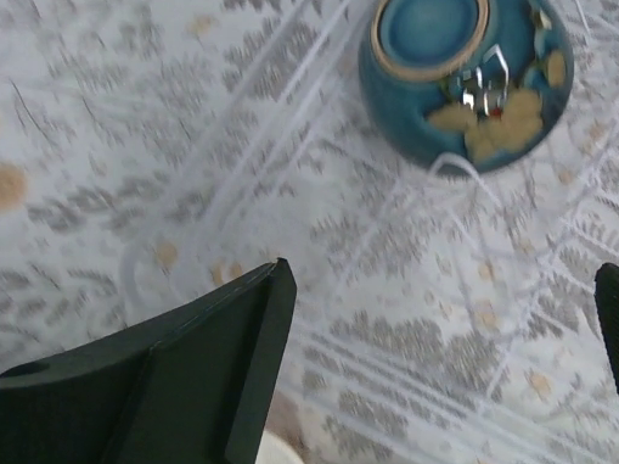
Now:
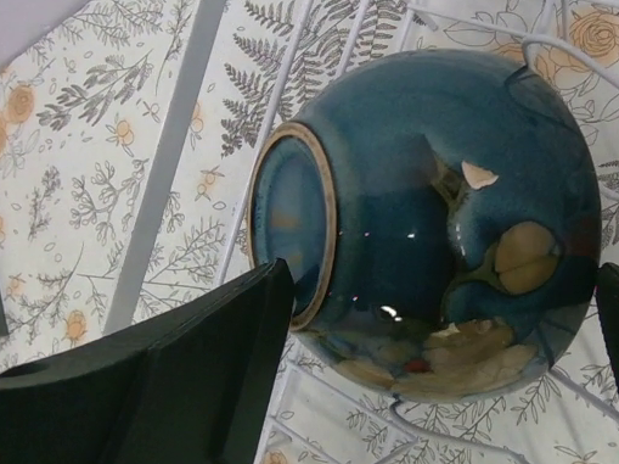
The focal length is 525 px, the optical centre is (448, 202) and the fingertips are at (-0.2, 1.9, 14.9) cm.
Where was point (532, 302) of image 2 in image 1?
[555, 90]
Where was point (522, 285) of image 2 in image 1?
[555, 78]
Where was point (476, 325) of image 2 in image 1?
[534, 94]
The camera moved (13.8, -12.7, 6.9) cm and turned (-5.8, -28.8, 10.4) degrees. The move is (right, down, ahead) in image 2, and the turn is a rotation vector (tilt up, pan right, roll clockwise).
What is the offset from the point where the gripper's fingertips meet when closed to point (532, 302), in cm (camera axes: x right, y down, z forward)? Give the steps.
In image 1: (555, 90)
Lens distortion: small
With the camera's turn undone = (555, 90) rotated by (5.8, 28.8, -10.4) degrees = (863, -60)
Shift in y = -60 - 302 = -362 px
Pixels from centre = -60 - 202 = -262 px
Depth = (focal length × move down - pixels from centre × move ahead) / shift = (525 × (-12.7) - (-262) × 6.9) / (-362) = (-6667.5 - (-1807.8)) / (-362) = -4859.7 / (-362) = 13.4 cm
Right of the camera = (x - centre x) × depth / focal length = (532 - 448) × 13.4 / 525 = 2.1 cm
Down from the camera = (y - centre y) × depth / focal length = (302 - 202) × 13.4 / 525 = 2.6 cm
From the fingertips = (right, down, depth) - fingertips = (2.1, 2.6, 13.4) - (-0.2, 1.9, 14.9) = (2.3, 0.7, -1.5) cm
Is that point where the fingertips would close? maybe
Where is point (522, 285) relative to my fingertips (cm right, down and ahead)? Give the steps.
In image 1: (555, 78)
Lens distortion: small
With the camera's turn undone = (555, 78) rotated by (5.8, 28.8, -10.4) degrees = (861, -76)
Shift in y = -76 - 285 = -361 px
Pixels from centre = -76 - 202 = -278 px
Depth = (focal length × move down - pixels from centre × move ahead) / shift = (525 × (-12.7) - (-278) × 6.9) / (-361) = (-6667.5 - (-1918.2)) / (-361) = -4749.3 / (-361) = 13.2 cm
Right of the camera = (x - centre x) × depth / focal length = (522 - 448) × 13.2 / 525 = 1.9 cm
Down from the camera = (y - centre y) × depth / focal length = (285 - 202) × 13.2 / 525 = 2.1 cm
From the fingertips = (right, down, depth) - fingertips = (1.9, 2.1, 13.2) - (-0.2, 1.9, 14.9) = (2.1, 0.2, -1.7) cm
Is that point where the fingertips would close? maybe
